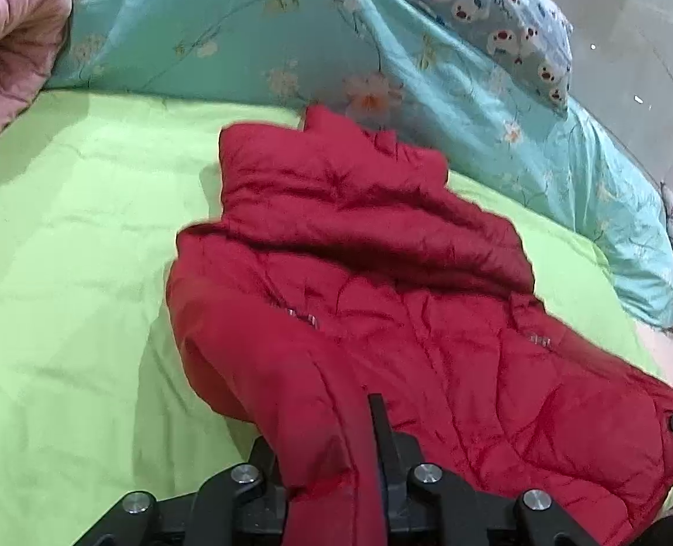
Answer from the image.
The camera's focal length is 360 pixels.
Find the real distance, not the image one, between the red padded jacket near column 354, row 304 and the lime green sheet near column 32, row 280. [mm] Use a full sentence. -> The lime green sheet near column 32, row 280 lies at a distance from the red padded jacket near column 354, row 304 of about 313 mm.
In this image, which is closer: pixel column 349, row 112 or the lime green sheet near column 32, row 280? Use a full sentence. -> From the camera's viewpoint, the closer of pixel column 349, row 112 and the lime green sheet near column 32, row 280 is the lime green sheet near column 32, row 280.
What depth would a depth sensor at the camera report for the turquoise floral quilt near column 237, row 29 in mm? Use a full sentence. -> The turquoise floral quilt near column 237, row 29 has a depth from the camera of 451 mm.
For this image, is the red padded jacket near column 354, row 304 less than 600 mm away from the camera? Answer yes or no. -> yes
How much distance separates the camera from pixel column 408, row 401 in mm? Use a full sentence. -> The distance between the lens and pixel column 408, row 401 is 277 mm.
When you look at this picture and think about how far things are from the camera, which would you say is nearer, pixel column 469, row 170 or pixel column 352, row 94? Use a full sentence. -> Looking at pixel column 469, row 170 and pixel column 352, row 94, what sits nearer the lens is pixel column 352, row 94.
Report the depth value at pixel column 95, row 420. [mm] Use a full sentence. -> The z-distance from the camera to pixel column 95, row 420 is 193 mm.
